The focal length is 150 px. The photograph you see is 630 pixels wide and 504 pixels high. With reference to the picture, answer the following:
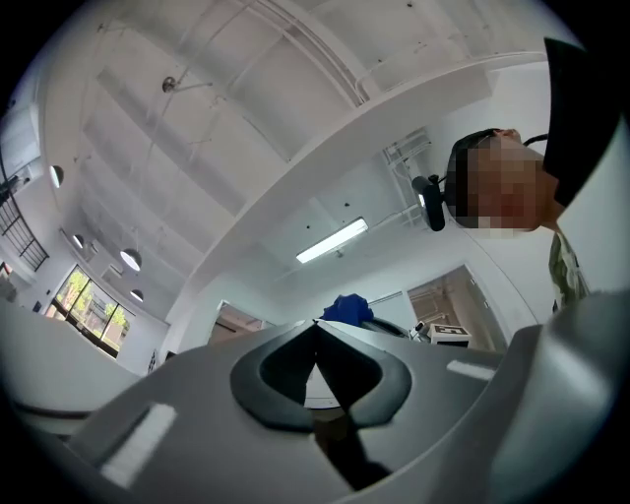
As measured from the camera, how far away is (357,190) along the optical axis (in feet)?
7.790

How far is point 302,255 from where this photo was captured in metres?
2.375

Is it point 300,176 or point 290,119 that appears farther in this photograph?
point 290,119

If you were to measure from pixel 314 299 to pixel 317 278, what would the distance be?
52.7cm

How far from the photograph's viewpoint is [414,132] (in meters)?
1.442

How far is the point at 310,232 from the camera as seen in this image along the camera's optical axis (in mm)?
3081

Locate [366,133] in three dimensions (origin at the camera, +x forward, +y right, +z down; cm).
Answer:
(62.2, 25.8, -59.9)

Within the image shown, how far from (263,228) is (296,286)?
276.5cm

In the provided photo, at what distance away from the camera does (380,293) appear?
2.265 metres

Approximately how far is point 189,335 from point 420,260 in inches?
150.03

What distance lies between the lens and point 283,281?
3.708 m

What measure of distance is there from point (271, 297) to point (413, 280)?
9.470ft

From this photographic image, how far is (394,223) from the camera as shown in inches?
105.80

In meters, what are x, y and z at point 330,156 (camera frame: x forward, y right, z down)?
(0.712, 0.075, -0.504)

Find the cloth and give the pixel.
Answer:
[347,307]

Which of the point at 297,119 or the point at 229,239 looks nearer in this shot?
the point at 229,239

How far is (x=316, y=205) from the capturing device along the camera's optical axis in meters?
2.570

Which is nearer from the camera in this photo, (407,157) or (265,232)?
(265,232)
